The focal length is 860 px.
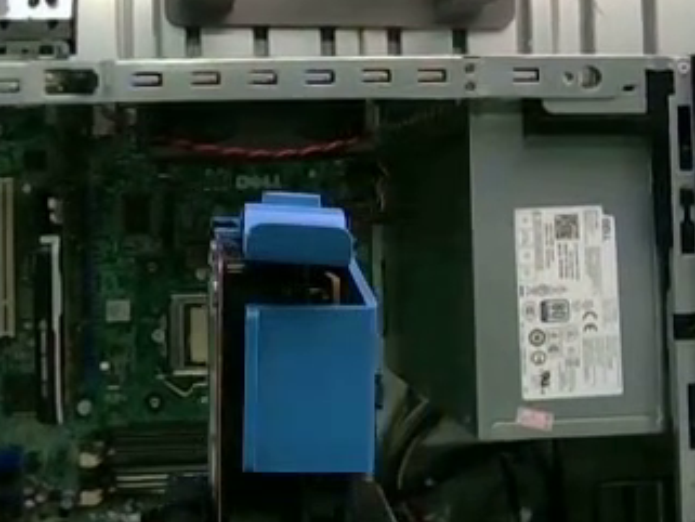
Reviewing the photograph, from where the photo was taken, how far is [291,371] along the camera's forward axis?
131 millimetres

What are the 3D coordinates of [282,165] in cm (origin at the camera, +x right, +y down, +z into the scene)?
(-3.7, -5.4, 47.9)

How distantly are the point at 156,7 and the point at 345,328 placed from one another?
392 mm

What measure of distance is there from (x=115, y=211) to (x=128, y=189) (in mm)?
14

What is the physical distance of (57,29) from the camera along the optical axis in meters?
0.341

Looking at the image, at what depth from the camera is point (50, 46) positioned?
0.347 metres

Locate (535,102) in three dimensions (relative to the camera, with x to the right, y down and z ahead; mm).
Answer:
(75, -64, 351)

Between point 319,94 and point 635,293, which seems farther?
point 635,293

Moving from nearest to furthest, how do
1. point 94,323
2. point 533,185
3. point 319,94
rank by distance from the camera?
1. point 319,94
2. point 533,185
3. point 94,323

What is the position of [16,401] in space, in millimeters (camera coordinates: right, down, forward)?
(-180, 77, 456)

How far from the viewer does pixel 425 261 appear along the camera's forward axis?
42.7cm

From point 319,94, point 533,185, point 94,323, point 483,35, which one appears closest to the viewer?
point 319,94

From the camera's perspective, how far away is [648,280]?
37.3 cm

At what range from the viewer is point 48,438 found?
0.462 m

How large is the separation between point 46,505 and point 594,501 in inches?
10.93

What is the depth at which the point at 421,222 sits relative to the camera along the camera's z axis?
0.432 metres

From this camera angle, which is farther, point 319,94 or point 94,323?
point 94,323

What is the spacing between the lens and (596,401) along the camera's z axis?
1.221ft

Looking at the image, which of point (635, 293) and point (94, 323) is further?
point (94, 323)

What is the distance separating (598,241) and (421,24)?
196mm

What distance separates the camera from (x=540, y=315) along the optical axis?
36.5 cm

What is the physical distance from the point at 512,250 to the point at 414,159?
9.2 centimetres

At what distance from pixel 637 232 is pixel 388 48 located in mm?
202
